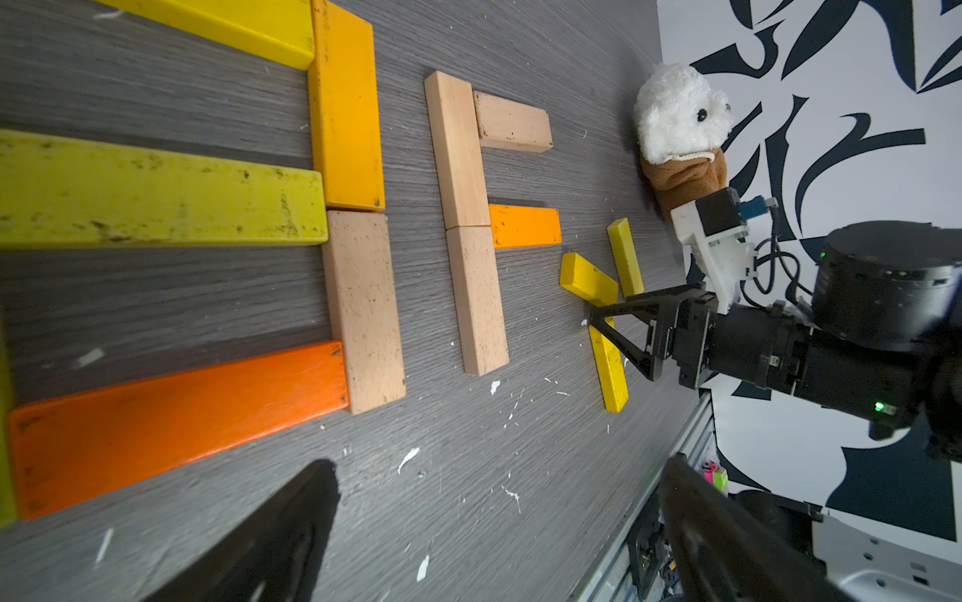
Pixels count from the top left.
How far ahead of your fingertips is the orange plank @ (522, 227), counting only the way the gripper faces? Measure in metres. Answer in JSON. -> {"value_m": 0.188}
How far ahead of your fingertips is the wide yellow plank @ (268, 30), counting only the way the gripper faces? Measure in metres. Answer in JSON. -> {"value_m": 0.108}
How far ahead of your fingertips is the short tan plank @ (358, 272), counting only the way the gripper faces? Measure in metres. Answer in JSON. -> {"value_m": 0.084}
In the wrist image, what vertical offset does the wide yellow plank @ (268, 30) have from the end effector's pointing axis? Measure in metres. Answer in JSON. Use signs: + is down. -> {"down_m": -0.115}
